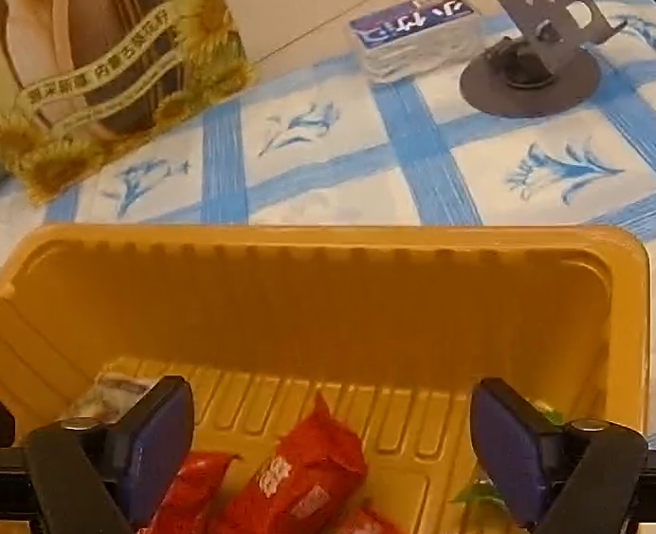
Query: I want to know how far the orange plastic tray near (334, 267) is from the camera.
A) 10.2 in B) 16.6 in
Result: A)
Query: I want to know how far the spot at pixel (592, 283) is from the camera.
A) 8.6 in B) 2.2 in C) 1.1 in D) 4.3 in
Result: A)
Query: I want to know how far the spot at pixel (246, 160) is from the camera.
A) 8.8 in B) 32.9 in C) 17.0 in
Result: C)
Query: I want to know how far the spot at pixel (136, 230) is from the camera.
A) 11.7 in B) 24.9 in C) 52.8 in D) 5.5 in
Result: A)
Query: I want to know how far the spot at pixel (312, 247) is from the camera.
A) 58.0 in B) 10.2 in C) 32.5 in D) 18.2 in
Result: B)
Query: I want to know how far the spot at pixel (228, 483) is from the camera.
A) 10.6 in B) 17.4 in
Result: A)
